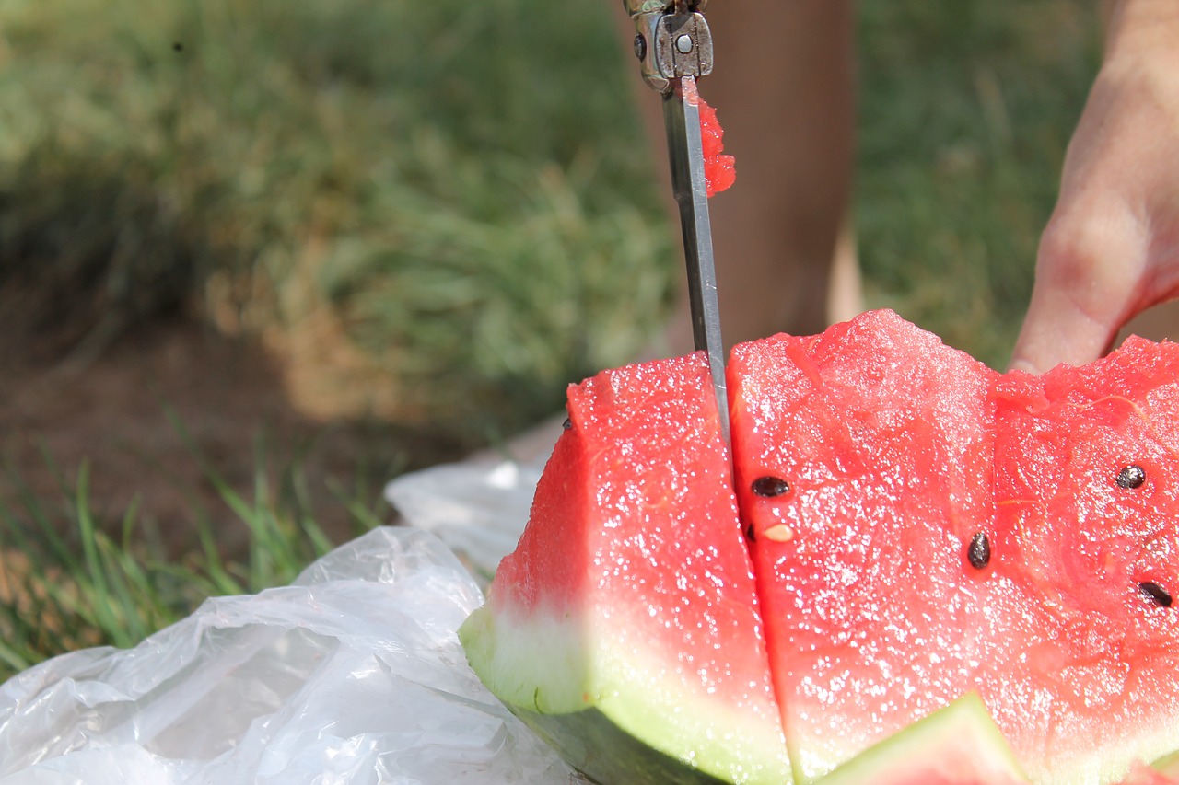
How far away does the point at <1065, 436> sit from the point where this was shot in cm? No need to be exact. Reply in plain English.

Around 41 centimetres.

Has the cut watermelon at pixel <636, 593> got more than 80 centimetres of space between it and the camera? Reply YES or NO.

NO

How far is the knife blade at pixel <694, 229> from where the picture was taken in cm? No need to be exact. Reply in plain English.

It's 41 centimetres away.

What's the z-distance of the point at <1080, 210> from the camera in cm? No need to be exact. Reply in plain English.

47 centimetres, roughly.

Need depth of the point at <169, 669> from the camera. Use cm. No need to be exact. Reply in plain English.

Roughly 45 centimetres.

